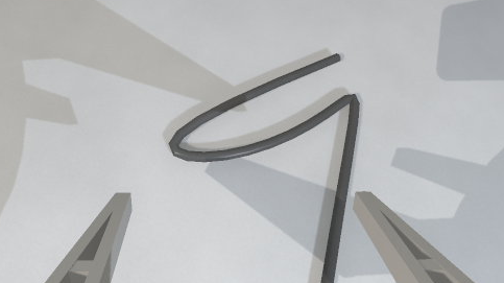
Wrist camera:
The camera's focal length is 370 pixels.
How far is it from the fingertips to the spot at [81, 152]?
2.7 inches
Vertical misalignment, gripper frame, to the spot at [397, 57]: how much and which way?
0.9 inches up
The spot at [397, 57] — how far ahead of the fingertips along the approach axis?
3.3 inches
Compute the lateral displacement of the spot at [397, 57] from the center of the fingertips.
3.2 inches to the right
